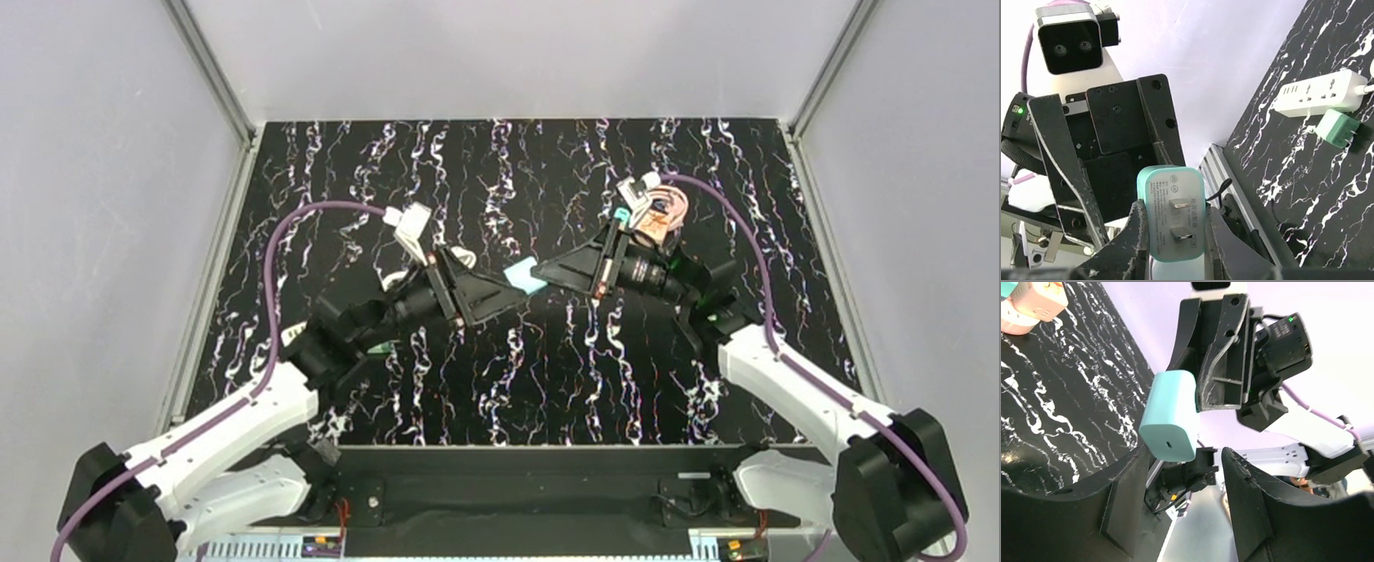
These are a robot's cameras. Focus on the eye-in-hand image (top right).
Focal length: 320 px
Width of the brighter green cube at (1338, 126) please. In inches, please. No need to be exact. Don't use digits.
Two inches
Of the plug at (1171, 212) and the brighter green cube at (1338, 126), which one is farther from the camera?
The brighter green cube
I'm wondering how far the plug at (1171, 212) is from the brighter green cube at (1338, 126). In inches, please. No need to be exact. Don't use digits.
Fourteen inches
